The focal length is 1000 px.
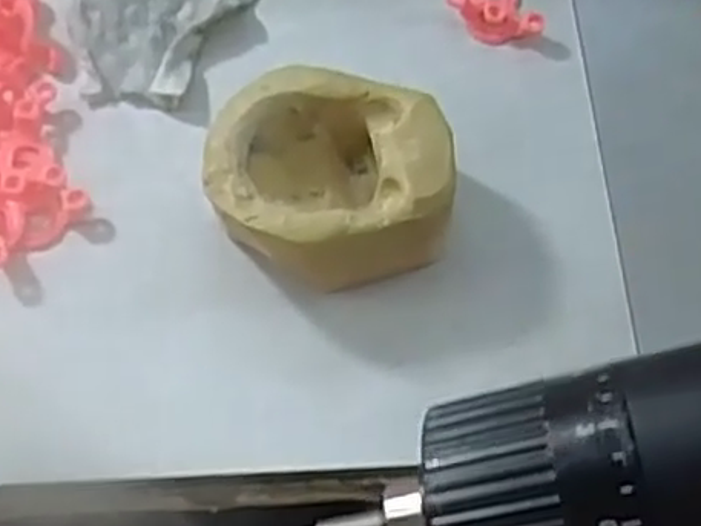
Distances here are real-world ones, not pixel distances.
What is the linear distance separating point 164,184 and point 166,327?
4.8cm

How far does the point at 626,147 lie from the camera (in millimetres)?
320

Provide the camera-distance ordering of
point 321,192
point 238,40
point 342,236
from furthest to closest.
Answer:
point 238,40
point 321,192
point 342,236

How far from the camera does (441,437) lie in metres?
0.146

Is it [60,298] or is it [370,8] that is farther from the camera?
[370,8]

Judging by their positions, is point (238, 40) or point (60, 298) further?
point (238, 40)

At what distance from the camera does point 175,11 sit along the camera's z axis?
1.125 ft

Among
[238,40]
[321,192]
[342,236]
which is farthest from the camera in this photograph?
[238,40]

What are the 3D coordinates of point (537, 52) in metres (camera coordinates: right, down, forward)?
(0.064, -0.072, 0.339)

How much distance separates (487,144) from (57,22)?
5.99 inches

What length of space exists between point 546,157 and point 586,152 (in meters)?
0.013

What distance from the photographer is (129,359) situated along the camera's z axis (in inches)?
11.48

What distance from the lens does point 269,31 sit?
342mm

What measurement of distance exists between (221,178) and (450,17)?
0.375 feet

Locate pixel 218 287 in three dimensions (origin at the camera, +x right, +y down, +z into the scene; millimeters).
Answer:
(-39, 7, 302)

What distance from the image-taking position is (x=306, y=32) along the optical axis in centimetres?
34.3

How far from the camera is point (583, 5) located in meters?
0.350

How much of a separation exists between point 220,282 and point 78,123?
74 mm

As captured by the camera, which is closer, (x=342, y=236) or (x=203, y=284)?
(x=342, y=236)

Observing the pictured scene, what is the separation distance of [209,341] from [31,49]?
0.119 metres

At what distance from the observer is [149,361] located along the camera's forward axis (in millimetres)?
292

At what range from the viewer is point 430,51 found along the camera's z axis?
0.340 metres

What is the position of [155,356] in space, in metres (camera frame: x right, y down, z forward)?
(-0.056, 0.027, 0.292)
